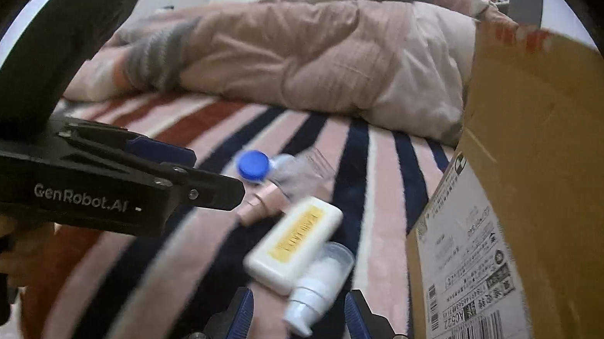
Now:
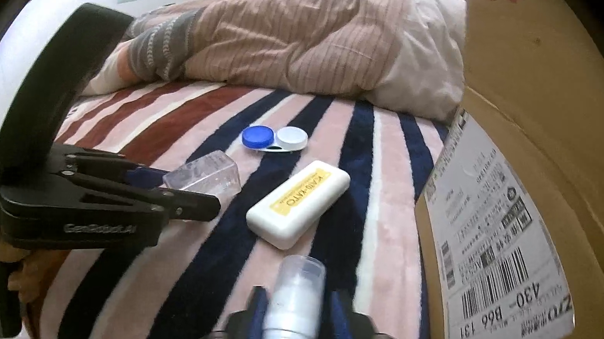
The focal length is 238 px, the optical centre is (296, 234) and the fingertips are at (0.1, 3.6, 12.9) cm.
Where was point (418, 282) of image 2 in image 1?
[404, 319]
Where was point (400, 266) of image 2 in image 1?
[388, 304]
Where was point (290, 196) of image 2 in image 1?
[287, 239]
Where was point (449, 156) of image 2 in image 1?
[442, 199]
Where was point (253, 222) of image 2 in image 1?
[251, 268]
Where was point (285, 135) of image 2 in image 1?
[280, 164]
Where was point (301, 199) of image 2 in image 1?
[296, 243]
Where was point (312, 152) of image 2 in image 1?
[306, 184]
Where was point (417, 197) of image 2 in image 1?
[408, 230]
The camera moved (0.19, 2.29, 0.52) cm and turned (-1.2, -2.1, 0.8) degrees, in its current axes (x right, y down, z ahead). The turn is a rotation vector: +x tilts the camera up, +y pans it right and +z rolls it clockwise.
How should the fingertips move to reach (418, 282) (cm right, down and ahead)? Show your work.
Same point in image 1: (404, 319)
Lens distortion: too large to triangulate
Depth ≈ 13.5 cm
Right of the camera ≈ 7.7 cm
Down from the camera ≈ 3.0 cm
From the fingertips = (right, down, depth) - fingertips = (7.7, 3.0, 13.5) - (0.1, 3.6, 12.9) = (7.6, -0.6, 0.6) cm
Is that point where the fingertips would close? no
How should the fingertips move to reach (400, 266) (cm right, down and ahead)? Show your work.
Same point in image 1: (388, 304)
Lens distortion: too large to triangulate
Depth ≈ 14.2 cm
Right of the camera ≈ 6.7 cm
Down from the camera ≈ 2.1 cm
From the fingertips = (right, down, depth) - fingertips = (6.7, 2.1, 14.2) - (0.1, 3.6, 12.9) = (6.6, -1.5, 1.3) cm
Is that point where the fingertips would close? no
